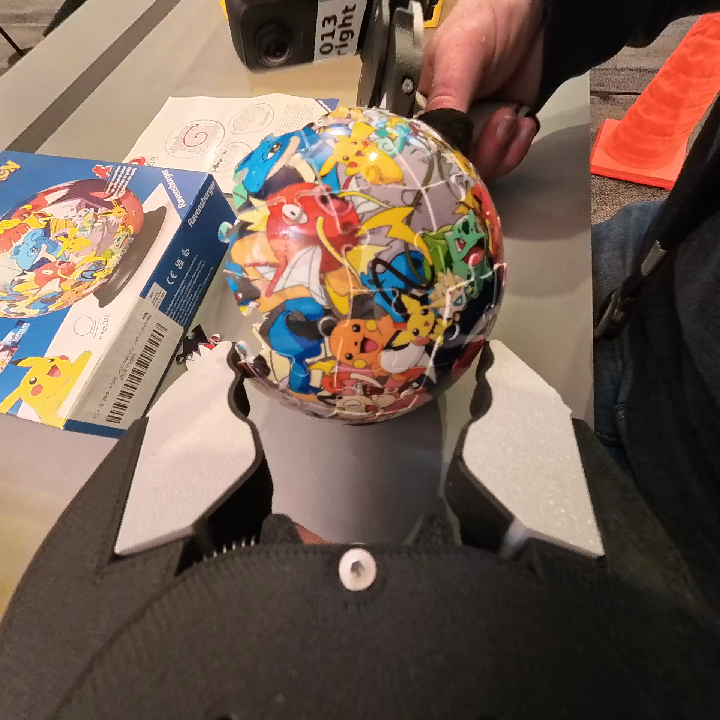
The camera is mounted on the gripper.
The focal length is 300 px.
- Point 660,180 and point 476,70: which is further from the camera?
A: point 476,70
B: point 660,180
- B
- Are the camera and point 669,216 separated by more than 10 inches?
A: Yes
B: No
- B
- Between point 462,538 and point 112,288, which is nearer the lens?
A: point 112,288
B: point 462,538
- B
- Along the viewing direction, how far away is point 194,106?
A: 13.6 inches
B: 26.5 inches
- A
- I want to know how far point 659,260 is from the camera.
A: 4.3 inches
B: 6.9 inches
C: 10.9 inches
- B
